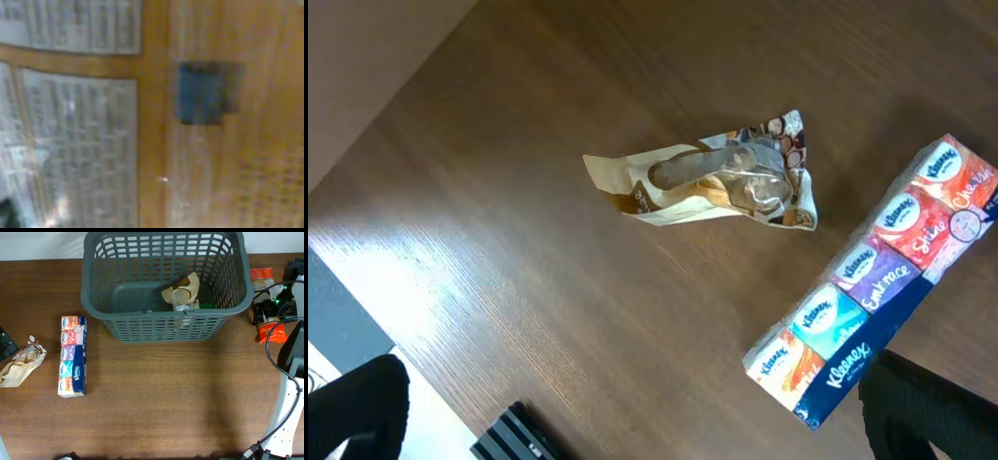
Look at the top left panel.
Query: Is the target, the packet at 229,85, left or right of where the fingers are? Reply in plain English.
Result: The packet at 229,85? right.
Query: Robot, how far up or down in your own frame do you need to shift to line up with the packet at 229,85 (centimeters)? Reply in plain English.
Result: Estimate: 5.8 cm up.
